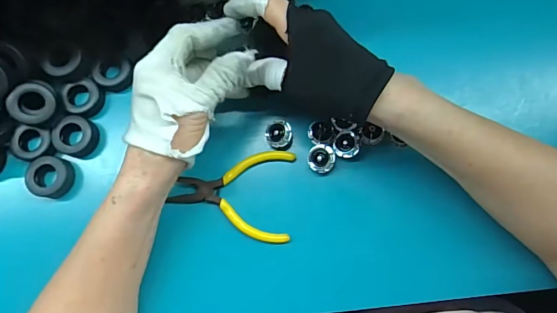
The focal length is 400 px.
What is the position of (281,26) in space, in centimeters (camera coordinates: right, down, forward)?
(0.3, -9.4, 29.0)

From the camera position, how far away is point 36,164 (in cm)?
37.7

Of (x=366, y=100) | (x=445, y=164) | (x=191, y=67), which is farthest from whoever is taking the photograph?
(x=191, y=67)

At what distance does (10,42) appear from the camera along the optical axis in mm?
368

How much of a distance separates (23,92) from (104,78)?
6.6 cm

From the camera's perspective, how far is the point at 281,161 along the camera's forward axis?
37.3 cm

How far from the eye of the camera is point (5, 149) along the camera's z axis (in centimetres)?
38.8

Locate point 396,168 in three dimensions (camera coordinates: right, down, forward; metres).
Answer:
(0.107, 0.011, 0.352)

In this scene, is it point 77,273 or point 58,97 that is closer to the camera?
point 77,273

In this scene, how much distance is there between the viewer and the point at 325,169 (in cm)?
35.6

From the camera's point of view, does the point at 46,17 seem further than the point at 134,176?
Yes

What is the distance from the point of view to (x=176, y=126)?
0.293 meters

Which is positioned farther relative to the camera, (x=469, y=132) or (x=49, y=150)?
(x=49, y=150)

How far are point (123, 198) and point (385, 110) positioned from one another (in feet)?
0.656

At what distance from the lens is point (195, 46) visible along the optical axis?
32.1 cm

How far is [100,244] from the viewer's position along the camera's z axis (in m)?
0.301

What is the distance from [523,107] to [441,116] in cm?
14.0

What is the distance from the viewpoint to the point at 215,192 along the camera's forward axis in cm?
37.2

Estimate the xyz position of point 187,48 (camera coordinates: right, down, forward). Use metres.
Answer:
(-0.069, -0.084, 0.316)

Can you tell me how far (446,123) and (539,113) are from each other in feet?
0.486

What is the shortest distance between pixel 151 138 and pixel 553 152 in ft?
0.935

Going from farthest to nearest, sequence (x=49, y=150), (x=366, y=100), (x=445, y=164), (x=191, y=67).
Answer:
(x=49, y=150), (x=191, y=67), (x=445, y=164), (x=366, y=100)

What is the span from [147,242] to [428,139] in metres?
0.233
